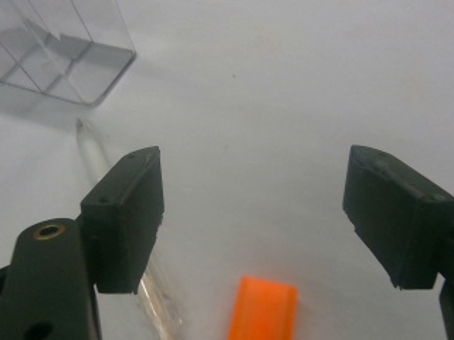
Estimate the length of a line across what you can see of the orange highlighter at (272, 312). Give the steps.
Real size ≈ 2.3 cm
Endpoints: (235, 307), (294, 316)
Size in pixels = √((294 - 235)² + (316 - 307)²) = 60 px
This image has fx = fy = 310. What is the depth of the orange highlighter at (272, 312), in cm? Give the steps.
Depth = focal length · real size / size in pixels = 310 · 2.3 / 60 = 11.9 cm
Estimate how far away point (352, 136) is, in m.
0.180
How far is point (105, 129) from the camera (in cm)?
19.5
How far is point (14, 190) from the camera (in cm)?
17.5
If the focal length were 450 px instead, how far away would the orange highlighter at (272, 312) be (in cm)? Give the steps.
Depth = focal length · real size / size in pixels = 450 · 2.3 / 60 = 17.2 cm
